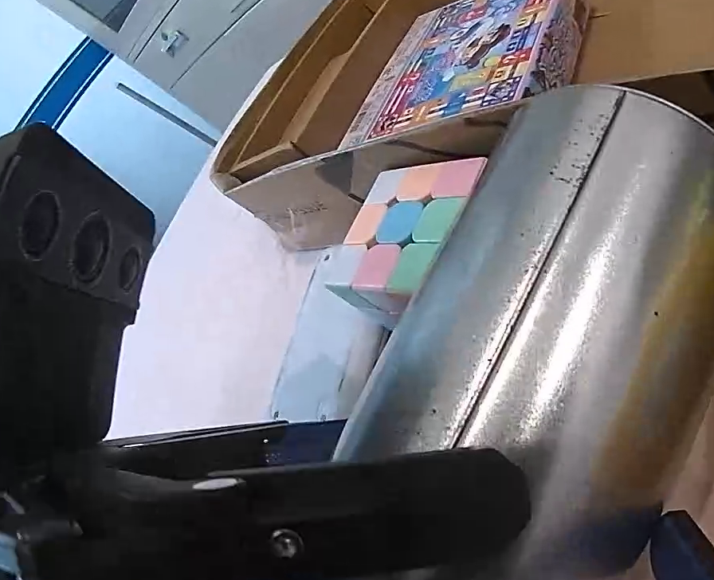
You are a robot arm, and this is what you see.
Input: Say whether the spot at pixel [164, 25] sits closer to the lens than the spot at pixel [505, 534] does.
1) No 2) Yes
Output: 1
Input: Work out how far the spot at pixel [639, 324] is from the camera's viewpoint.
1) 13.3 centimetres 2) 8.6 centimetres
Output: 2
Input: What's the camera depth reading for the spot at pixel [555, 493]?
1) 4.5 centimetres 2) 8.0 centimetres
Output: 2
